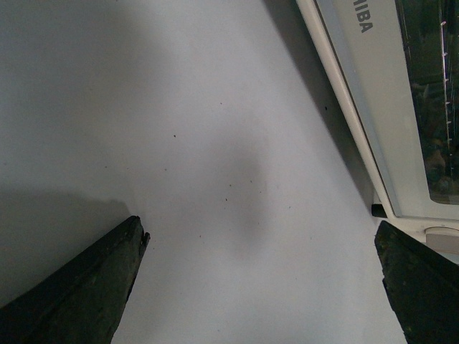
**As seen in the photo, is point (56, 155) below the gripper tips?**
No.

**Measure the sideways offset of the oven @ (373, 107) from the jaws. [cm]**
Right 8.8 centimetres.

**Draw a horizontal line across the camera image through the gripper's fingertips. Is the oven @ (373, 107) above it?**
Yes.

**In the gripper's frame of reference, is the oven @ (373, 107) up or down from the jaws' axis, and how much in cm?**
Up 1.1 centimetres.

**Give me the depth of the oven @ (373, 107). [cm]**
Approx. 19.3 centimetres.

